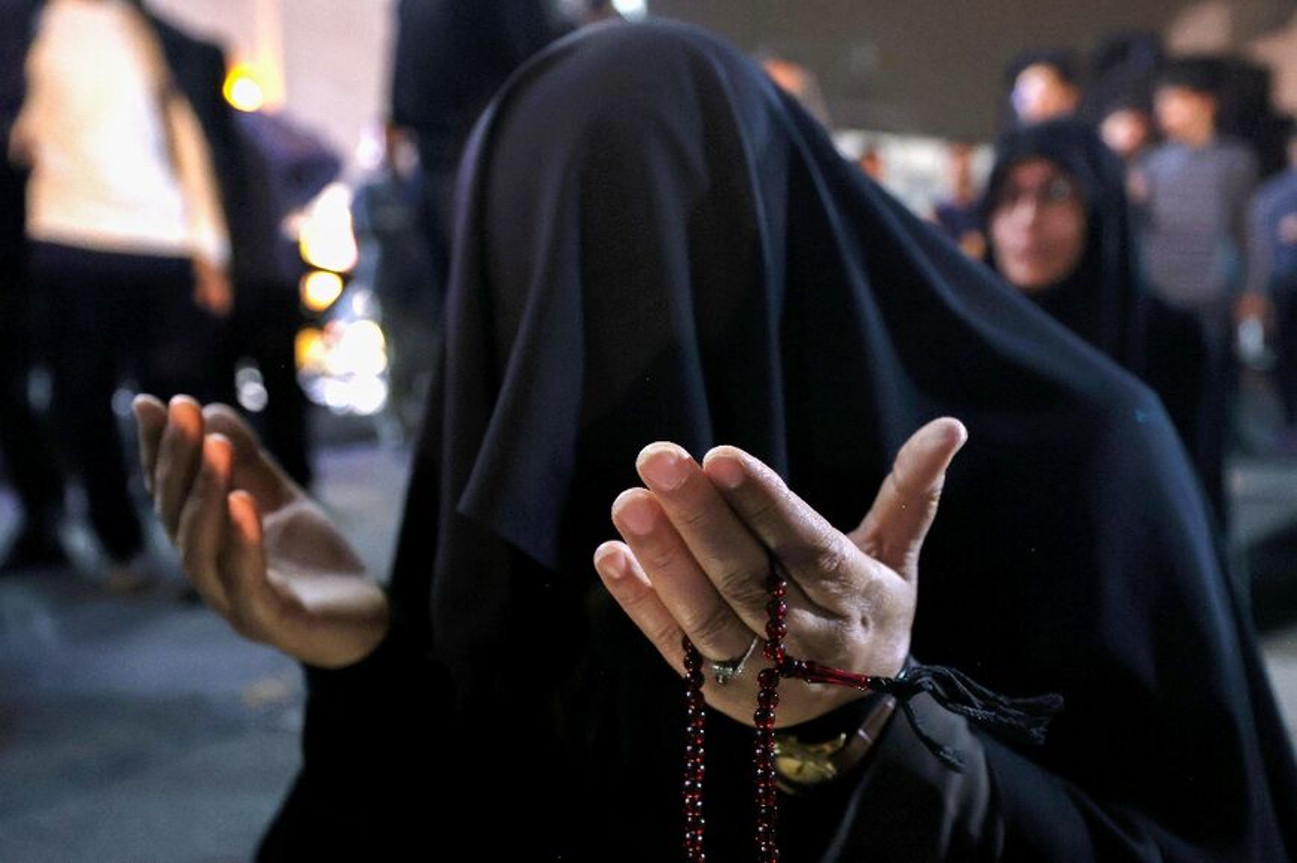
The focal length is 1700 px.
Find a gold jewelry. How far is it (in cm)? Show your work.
Position in the image: (828, 753)
Edge pixels: (775, 781), (895, 708)
Size in pixels = √((895 - 775)² + (781 - 708)²) = 140 px
Real size ≈ 5.8 cm
Depth = focal length · real size / size in pixels = 1700 · 5.8 / 140 = 70.4 cm
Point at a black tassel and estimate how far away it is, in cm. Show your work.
Position in the image: (969, 705)
Edge pixels: (869, 683), (1048, 723)
Size in pixels = √((1048 - 869)² + (723 - 683)²) = 183 px
Real size ≈ 7.2 cm
Depth = focal length · real size / size in pixels = 1700 · 7.2 / 183 = 66.9 cm
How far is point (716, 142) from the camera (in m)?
0.783
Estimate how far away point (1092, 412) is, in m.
0.784
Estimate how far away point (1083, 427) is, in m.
0.782
